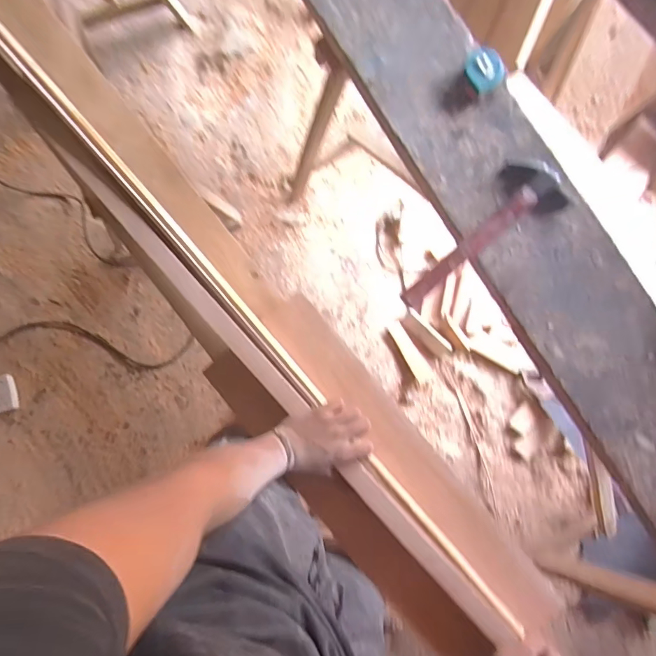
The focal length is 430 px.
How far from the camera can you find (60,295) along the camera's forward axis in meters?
1.422

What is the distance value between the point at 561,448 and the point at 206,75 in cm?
167.4

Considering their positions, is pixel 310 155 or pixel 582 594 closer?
pixel 310 155

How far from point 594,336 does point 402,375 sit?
2.304 ft

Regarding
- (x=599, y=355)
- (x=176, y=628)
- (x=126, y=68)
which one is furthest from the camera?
(x=126, y=68)

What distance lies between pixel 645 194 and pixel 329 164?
104.3 cm

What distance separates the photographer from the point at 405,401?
54.20 inches

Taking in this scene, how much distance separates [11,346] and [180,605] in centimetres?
138.6

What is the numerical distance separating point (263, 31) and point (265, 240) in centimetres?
71.7

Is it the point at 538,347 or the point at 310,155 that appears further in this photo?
the point at 310,155

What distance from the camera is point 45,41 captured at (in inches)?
29.75

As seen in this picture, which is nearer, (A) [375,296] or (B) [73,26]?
(B) [73,26]

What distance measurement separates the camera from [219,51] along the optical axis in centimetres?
145.6

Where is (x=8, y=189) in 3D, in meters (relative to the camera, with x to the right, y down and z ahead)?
(-1.058, -0.460, 1.431)

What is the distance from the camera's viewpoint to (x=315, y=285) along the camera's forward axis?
1.399m

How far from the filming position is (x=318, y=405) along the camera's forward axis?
630 mm

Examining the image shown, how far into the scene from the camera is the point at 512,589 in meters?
0.650

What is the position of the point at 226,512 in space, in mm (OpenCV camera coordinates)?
(-92, 168, 394)

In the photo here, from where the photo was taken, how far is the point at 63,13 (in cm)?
82.3

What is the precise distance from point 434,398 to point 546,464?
399mm

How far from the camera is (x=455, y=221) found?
0.737m

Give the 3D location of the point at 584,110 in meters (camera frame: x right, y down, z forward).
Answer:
(0.797, -0.678, 1.344)

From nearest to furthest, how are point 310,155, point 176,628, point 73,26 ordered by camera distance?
point 176,628, point 73,26, point 310,155
